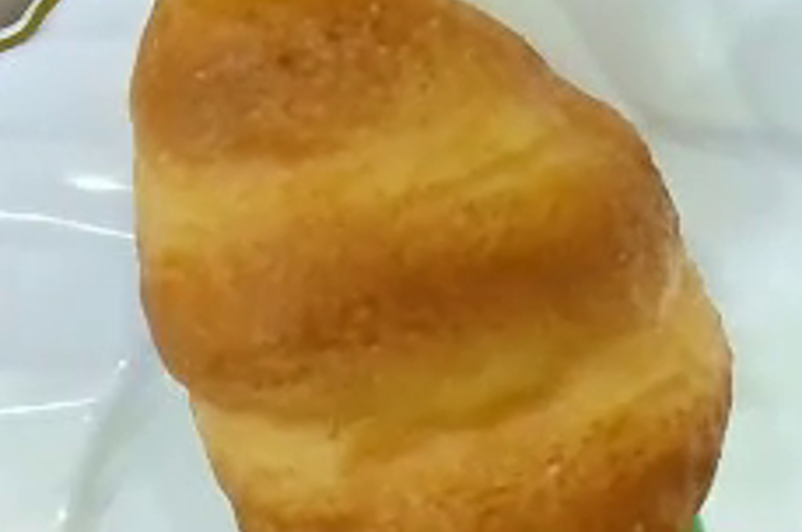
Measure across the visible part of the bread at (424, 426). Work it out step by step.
Actual size: about 4.7 cm
Endpoints: (235, 513), (710, 296)
Apparent size = sqrt((710 - 235)^2 + (513 - 296)^2) = 522 px
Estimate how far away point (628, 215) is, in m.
0.109
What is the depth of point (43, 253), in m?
0.140
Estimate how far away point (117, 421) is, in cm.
15.4
